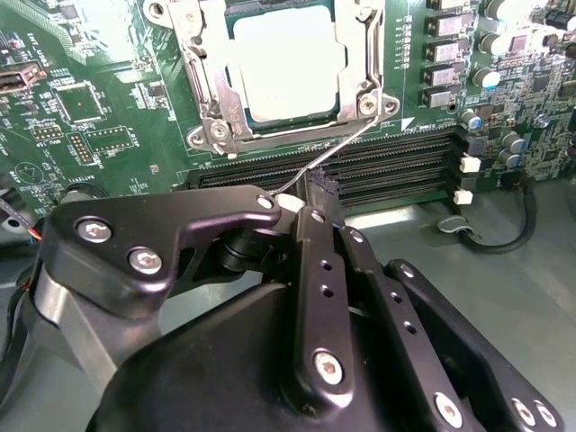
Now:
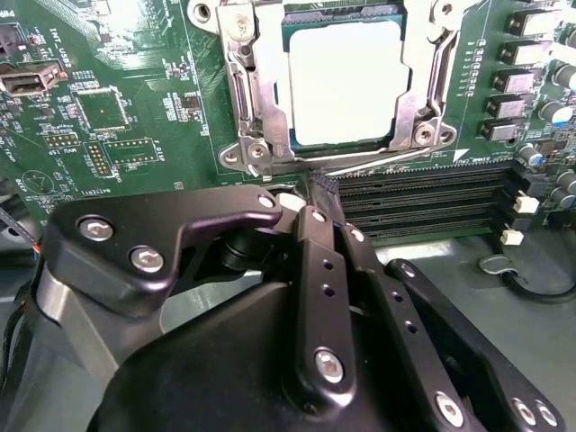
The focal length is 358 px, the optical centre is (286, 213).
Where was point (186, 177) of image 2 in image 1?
[161, 160]
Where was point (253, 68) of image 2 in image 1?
[205, 56]
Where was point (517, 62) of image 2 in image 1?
[441, 34]
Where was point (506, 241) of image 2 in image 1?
[458, 201]
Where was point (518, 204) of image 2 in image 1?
[463, 165]
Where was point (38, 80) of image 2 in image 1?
[19, 78]
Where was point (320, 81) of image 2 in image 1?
[266, 63]
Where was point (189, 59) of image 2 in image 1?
[150, 52]
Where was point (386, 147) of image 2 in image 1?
[335, 120]
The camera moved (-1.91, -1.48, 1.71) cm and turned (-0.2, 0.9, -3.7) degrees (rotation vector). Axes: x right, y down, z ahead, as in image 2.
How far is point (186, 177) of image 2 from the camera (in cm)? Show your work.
Match in image 1: (161, 160)
Lens distortion: small
Without the rotation = (161, 160) rotated by (0.2, -0.9, 3.7) degrees = (158, 150)
Parallax in x = 158 − 186 = -28 px
Pixels from centre = 158 − 286 = -128 px
Depth = (focal length × move right − pixels from centre × move ahead) / parallax = (358 × (-1.91) − (-128) × 1.71) / (-28) = (-683.78 − (-218.88)) / (-28) = -464.9 / (-28) = 16.6 cm
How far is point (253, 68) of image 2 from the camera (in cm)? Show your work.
Match in image 1: (205, 56)
Lens distortion: small
Without the rotation = (205, 56) rotated by (0.2, -0.9, 3.7) degrees = (209, 49)
Parallax in x = 209 − 253 = -44 px
Pixels from centre = 209 − 286 = -77 px
Depth = (focal length × move right − pixels from centre × move ahead) / parallax = (358 × (-1.91) − (-77) × 1.71) / (-44) = (-683.78 − (-131.67)) / (-44) = -552.11 / (-44) = 12.5 cm
